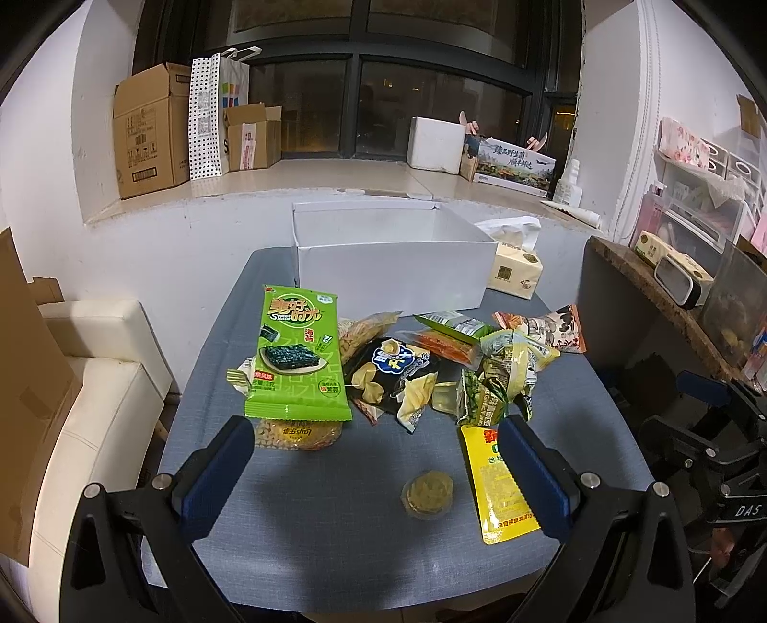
The small round jelly cup sits, compared with the round yellow pastry, to the right in the photo.
The side of the image the small round jelly cup must move toward to reach the green seaweed packet is the left.
Relative to the black chip bag at pixel [393, 374], the round yellow pastry at pixel [297, 433] is, in the camera's directions, 0.086 meters left, 0.054 meters down and 0.017 meters back.
the on-screen vertical direction for getting the black chip bag at pixel [393, 374] to the small round jelly cup is down
Vertical direction in the photo, the green seaweed packet to the small round jelly cup: down.
